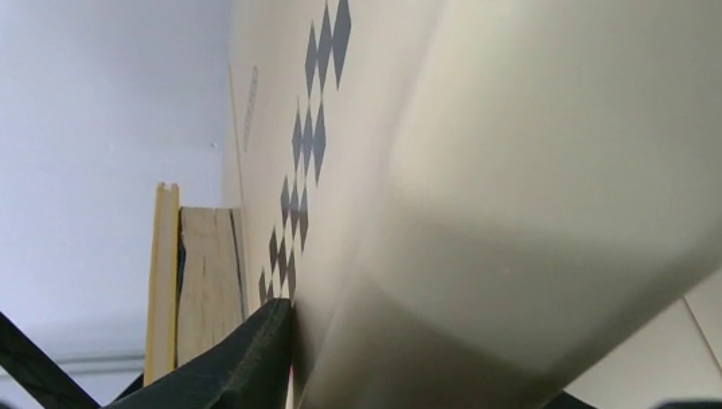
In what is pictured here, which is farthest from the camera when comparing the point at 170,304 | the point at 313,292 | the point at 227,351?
the point at 170,304

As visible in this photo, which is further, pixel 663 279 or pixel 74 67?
pixel 74 67

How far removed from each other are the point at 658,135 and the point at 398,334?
3.8cm

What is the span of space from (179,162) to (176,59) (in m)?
0.128

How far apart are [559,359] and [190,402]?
0.050 metres

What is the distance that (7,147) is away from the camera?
1.841 ft

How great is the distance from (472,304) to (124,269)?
0.750 metres

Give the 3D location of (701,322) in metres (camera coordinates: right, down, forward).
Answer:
(0.160, 0.055, 0.266)

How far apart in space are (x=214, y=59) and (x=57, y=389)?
0.974 feet

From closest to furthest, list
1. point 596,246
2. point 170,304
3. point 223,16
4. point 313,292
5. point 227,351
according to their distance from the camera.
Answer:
point 596,246, point 227,351, point 313,292, point 170,304, point 223,16

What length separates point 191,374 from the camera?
93mm

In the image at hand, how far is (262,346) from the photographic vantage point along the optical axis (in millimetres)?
106

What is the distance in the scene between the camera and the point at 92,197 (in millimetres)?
631

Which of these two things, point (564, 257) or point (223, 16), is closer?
point (564, 257)

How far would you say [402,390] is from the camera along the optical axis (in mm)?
79

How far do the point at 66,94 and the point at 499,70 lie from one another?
55.6 cm

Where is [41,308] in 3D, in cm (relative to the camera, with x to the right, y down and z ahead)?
(-43.3, 14.2, 78.1)

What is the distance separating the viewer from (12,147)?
0.562m

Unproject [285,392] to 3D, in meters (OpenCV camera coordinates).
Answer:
(-0.016, 0.039, 0.120)

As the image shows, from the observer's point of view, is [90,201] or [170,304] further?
[90,201]

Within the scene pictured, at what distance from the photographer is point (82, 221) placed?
657 millimetres

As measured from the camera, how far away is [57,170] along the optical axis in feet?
1.949

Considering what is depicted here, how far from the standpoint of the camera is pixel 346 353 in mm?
81
